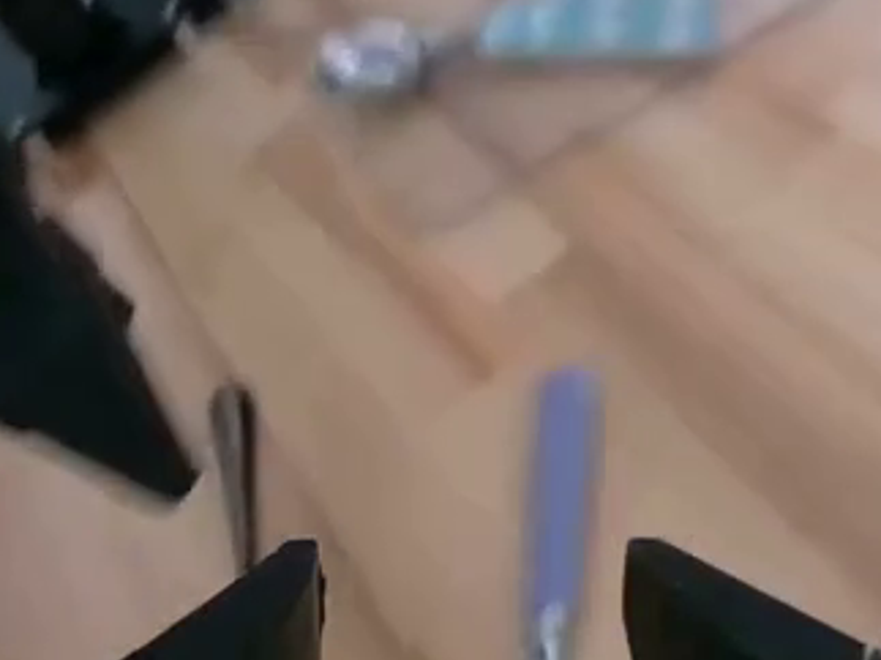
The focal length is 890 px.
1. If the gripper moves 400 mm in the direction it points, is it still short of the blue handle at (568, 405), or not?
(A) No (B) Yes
A
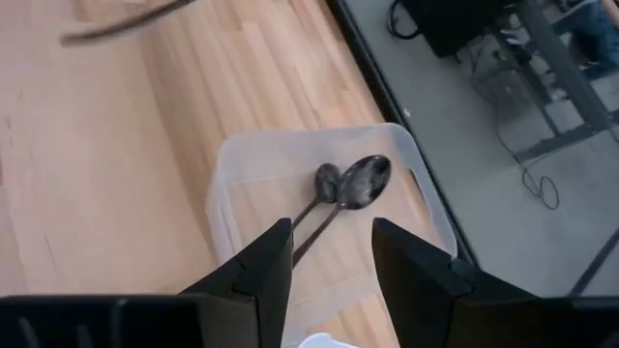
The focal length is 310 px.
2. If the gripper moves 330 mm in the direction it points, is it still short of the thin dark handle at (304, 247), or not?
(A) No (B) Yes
A
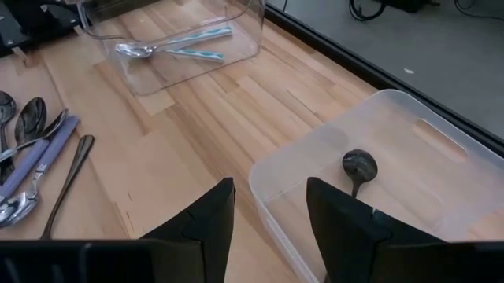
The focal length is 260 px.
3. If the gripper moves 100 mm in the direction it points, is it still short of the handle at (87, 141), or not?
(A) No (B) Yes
B
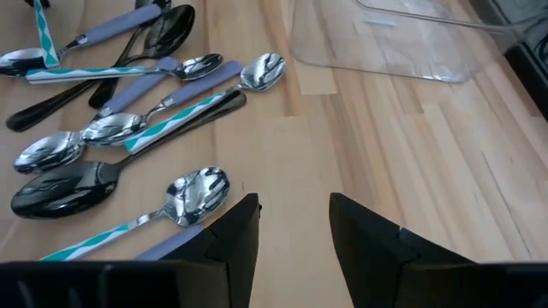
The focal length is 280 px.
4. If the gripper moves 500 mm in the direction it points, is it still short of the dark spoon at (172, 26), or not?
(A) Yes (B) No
B
